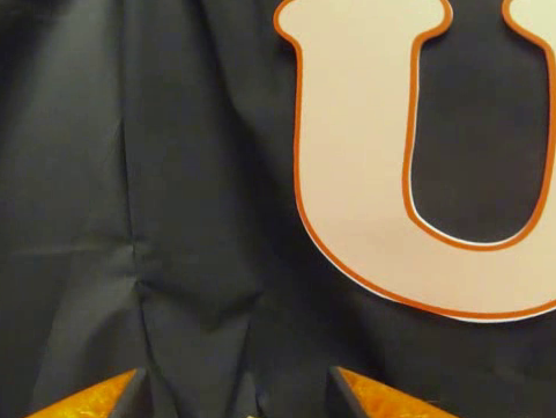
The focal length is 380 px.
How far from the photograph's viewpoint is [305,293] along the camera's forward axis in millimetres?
400

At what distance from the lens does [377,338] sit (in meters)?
0.335

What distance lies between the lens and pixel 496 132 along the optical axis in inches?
9.04

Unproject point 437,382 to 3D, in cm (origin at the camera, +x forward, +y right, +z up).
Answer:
(30.3, 16.2, -19.0)

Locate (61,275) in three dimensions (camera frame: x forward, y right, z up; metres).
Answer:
(0.435, -0.293, -0.103)

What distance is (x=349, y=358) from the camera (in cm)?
37.6

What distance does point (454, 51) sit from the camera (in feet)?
0.765

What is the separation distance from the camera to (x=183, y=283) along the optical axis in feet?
1.588

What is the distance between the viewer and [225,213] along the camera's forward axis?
0.462 meters

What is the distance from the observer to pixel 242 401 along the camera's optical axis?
0.539 meters

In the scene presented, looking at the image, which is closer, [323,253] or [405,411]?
[405,411]

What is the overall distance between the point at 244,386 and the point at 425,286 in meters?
0.397

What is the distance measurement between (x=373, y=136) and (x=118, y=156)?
35.8cm

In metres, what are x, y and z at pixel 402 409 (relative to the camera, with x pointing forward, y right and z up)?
(0.103, 0.045, -0.076)

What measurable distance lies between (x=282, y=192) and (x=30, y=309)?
0.384 m

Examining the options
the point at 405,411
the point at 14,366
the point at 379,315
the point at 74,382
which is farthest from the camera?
the point at 74,382

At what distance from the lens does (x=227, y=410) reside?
52.0 centimetres

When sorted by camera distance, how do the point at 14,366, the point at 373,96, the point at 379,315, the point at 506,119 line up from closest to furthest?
the point at 506,119 → the point at 373,96 → the point at 379,315 → the point at 14,366

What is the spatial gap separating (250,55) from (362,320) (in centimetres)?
34.4

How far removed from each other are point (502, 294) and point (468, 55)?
0.204 m

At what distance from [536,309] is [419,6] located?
27.9 centimetres

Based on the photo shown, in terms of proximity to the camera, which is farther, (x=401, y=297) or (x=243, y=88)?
(x=243, y=88)

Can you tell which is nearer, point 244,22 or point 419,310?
point 419,310
